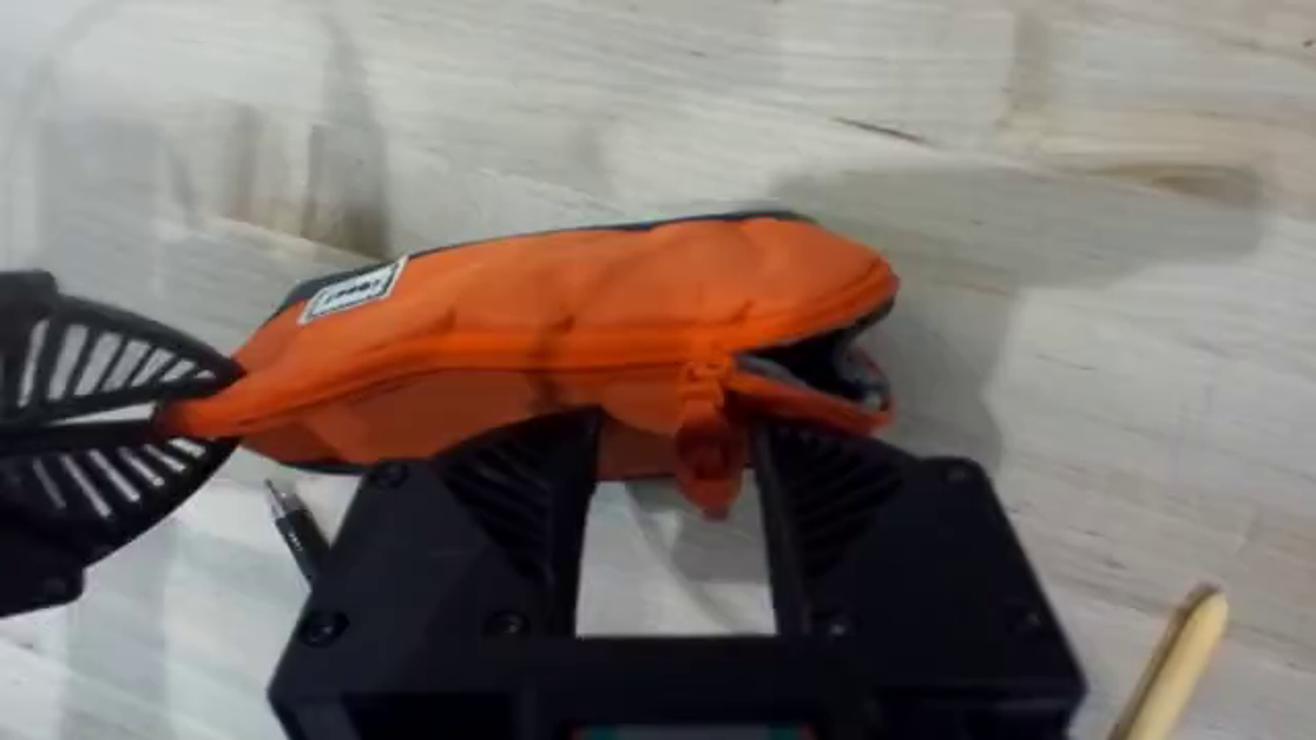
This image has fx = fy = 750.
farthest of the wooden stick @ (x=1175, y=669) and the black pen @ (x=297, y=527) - The black pen.
